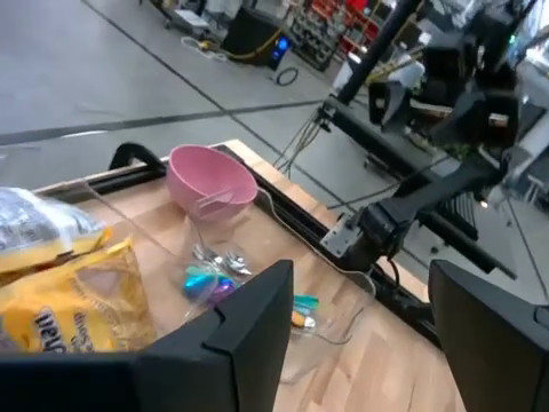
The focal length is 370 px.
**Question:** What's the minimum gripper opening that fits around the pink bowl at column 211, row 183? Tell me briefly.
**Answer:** My estimate is 0.146 m.

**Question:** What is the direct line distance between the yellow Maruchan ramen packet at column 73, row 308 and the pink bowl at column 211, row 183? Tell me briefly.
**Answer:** roughly 0.383 m

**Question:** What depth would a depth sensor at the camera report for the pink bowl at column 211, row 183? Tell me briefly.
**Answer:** The depth is 0.656 m.

